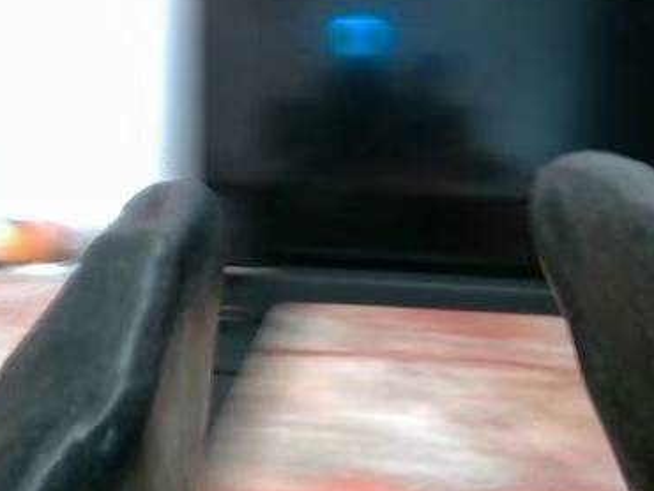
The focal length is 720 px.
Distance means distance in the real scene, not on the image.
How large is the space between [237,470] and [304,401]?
0.11 meters

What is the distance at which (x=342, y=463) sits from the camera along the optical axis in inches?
18.54

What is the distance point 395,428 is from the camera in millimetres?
517

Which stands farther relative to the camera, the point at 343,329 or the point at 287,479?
the point at 343,329

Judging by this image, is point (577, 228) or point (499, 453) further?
point (499, 453)

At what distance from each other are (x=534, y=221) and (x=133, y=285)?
6.1cm

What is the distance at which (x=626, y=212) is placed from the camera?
0.08m

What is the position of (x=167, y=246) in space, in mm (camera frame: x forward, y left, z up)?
(72, 17, 0)

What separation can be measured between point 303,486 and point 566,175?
0.39m

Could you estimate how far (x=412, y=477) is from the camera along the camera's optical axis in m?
0.45

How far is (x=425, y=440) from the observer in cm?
50.1

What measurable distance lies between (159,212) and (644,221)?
0.05 m

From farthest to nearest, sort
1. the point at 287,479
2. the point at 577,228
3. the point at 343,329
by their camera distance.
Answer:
the point at 343,329
the point at 287,479
the point at 577,228

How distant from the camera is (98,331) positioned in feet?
0.20

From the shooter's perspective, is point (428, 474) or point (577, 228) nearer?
point (577, 228)

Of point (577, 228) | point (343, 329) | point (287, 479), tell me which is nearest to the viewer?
point (577, 228)

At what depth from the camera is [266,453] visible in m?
0.48

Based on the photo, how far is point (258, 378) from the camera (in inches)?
24.14

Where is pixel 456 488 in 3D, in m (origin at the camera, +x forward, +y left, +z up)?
(0.444, -0.079, -0.149)

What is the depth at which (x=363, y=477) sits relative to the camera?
0.46 metres

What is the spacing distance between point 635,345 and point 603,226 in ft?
0.05

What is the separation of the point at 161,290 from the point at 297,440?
452mm

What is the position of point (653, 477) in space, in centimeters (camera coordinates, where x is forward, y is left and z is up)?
(7.4, -3.3, -2.4)
